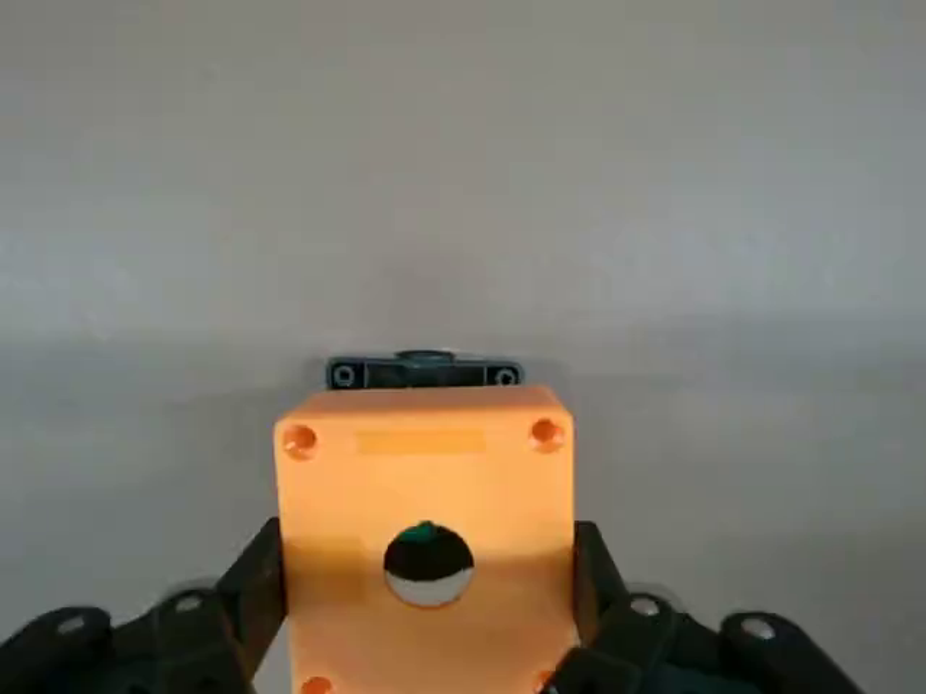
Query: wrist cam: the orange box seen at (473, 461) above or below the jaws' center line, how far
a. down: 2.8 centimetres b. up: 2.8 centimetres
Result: b.
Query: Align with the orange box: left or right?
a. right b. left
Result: a.
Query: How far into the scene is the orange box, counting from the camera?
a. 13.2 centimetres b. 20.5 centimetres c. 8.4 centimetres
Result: a.
